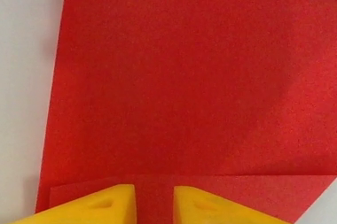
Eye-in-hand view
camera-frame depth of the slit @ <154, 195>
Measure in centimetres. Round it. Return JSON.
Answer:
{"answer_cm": 10}
